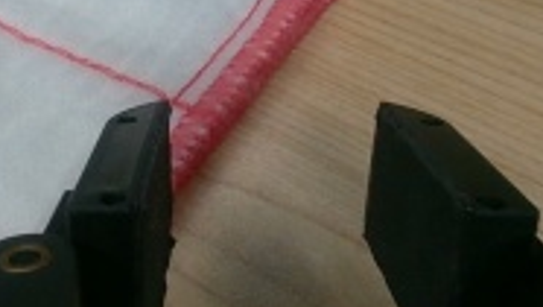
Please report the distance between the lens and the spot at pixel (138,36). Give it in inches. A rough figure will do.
6 inches
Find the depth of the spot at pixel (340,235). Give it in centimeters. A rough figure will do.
13 centimeters
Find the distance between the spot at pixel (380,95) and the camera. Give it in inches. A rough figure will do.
6 inches
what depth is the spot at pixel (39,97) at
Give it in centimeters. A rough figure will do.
13 centimeters
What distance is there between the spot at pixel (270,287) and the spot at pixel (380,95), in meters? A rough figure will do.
0.05 meters
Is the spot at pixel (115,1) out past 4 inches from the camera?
Yes
